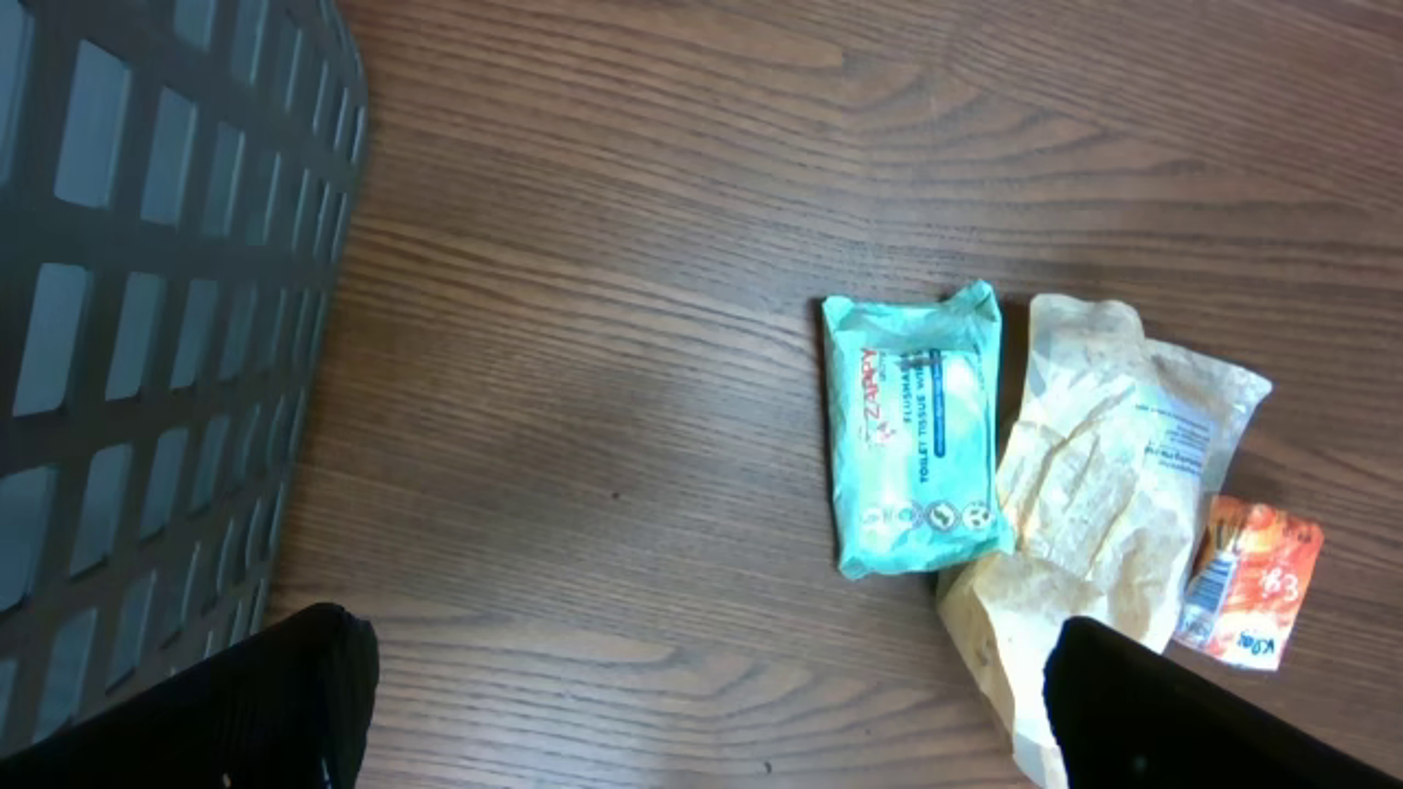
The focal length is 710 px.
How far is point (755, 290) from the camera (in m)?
0.322
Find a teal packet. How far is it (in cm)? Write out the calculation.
Pixel: (913, 351)
Opposite edges: (911, 305), (926, 570)
Apparent span = √((926 − 911)² + (570 − 305)²) = 265 px
Physical span ≈ 11.9 cm
Depth = focal length × physical span / apparent span = 710 × 11.9 / 265 = 31.9 cm
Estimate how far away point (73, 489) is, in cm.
14.4
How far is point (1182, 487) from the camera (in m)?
0.299
